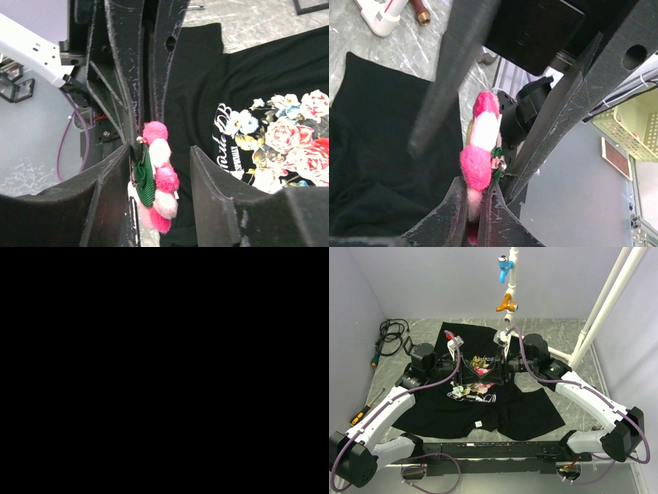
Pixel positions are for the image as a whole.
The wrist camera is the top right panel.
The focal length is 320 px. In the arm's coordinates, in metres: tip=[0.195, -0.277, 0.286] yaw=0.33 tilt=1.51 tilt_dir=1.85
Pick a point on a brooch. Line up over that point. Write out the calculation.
Brooch: at (480, 147)
Where the gripper would land: (480, 185)
Gap right in the image ≈ -0.019 m
Gap up in the image ≈ 0.000 m
Image right, in the arm's axes = (cos(yaw), sin(yaw)) = (cos(0.33), sin(0.33)) = (0.946, 0.324)
Image up, in the arm's axes = (-sin(yaw), cos(yaw)) = (-0.324, 0.946)
Move = gap right × image right + gap up × image up = -0.019 × (0.946, 0.324) + 0.000 × (-0.324, 0.946) = (-0.018, -0.006) m
Target = tip + move = (0.195, -0.277) + (-0.018, -0.006) = (0.177, -0.283) m
Length of the move = √((-0.018)² + (-0.006)²) = 0.019 m
Lined up before the move (within 0.02 m)? 0.019 < 0.02, so yes
